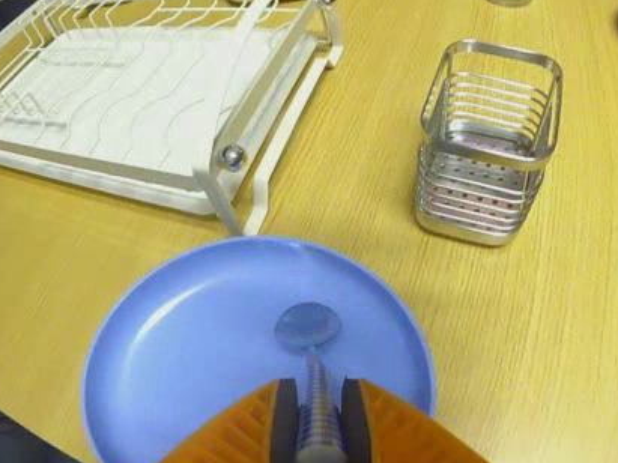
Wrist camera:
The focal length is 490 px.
Along the viewing direction, how far away is the blue plate located at (191, 354)? (in centimetres)
Answer:
26.4 cm
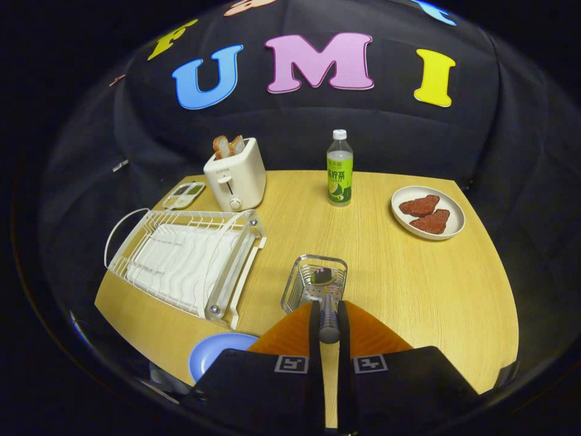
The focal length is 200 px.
Along the viewing direction, how far away is the rack located at (184, 263)? (in centimetres)
Answer:
40.4 cm
